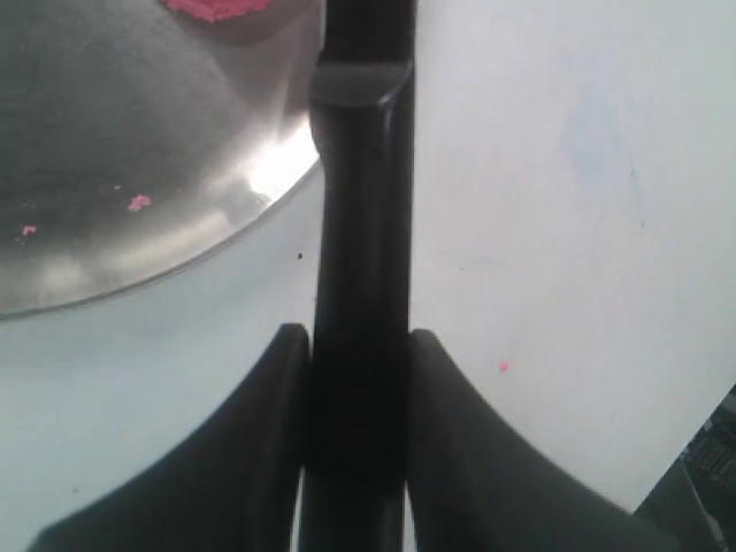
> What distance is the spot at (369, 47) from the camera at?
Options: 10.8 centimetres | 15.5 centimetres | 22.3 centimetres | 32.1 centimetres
10.8 centimetres
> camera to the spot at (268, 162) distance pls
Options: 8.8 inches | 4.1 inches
8.8 inches
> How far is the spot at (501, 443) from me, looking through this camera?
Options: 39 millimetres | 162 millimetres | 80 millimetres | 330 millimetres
80 millimetres
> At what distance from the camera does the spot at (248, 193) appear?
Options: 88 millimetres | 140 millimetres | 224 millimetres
224 millimetres
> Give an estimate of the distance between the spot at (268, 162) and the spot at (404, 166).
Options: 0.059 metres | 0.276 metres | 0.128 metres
0.128 metres
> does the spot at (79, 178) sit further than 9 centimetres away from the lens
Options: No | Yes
Yes
